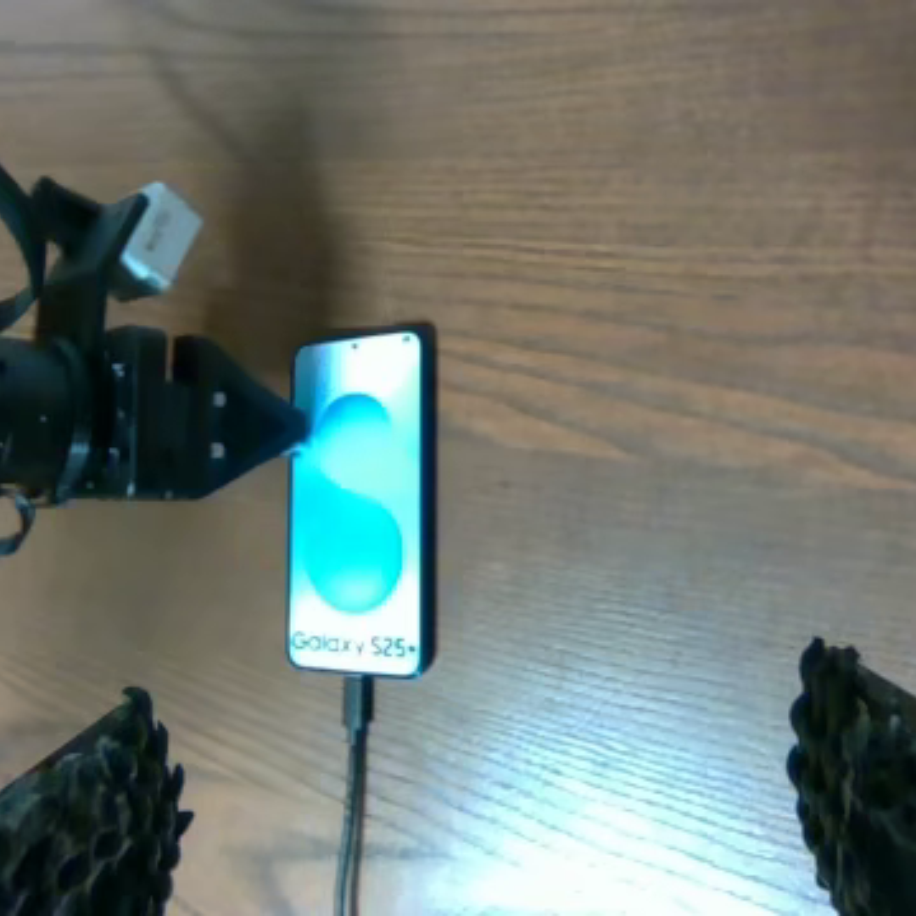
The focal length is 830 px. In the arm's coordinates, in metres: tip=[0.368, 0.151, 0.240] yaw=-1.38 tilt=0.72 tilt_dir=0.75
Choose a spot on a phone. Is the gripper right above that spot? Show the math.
Phone: at (365, 372)
Spot straight below the gripper: (728, 646)
Error right in the picture ≈ -0.157 m
Error up in the picture ≈ 0.121 m
Picture right, in the arm's axes = (cos(yaw), sin(yaw)) = (cos(-1.38), sin(-1.38)) = (0.190, -0.982)
Picture up, in the arm's axes = (-sin(yaw), cos(yaw)) = (0.982, 0.190)
Move = error right × picture right + error up × picture up = -0.157 × (0.190, -0.982) + 0.121 × (0.982, 0.190) = (0.089, 0.177) m
Target = tip + move = (0.368, 0.151) + (0.089, 0.177) = (0.457, 0.328) m
Distance to move = √(0.089² + 0.177²) = 0.198 m
Lined up (within 0.02 m)? 0.198 ≥ 0.02, so no
